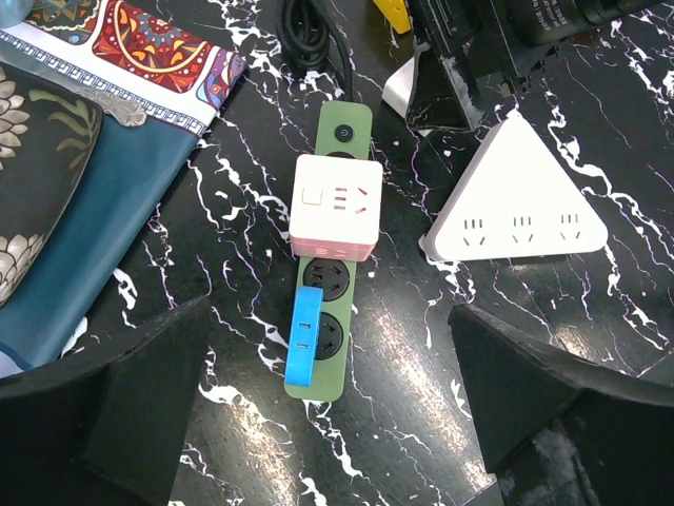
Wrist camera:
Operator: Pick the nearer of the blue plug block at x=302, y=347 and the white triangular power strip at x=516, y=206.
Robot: the blue plug block
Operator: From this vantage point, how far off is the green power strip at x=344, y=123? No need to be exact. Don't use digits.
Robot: fourteen inches
